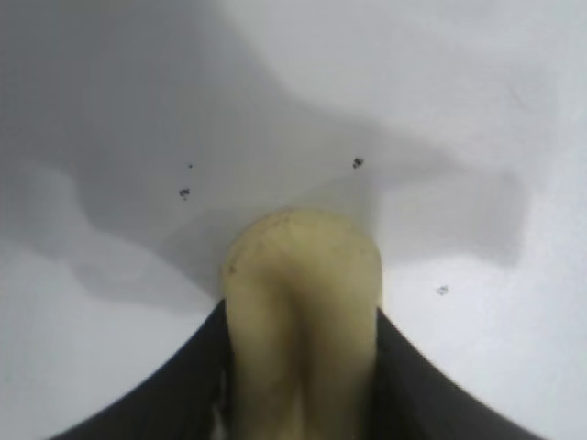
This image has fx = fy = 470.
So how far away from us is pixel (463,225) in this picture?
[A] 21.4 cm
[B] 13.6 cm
B
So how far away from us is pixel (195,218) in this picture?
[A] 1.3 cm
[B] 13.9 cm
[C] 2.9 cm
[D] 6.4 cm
B
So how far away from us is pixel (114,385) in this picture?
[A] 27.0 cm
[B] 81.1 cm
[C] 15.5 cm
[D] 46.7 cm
C
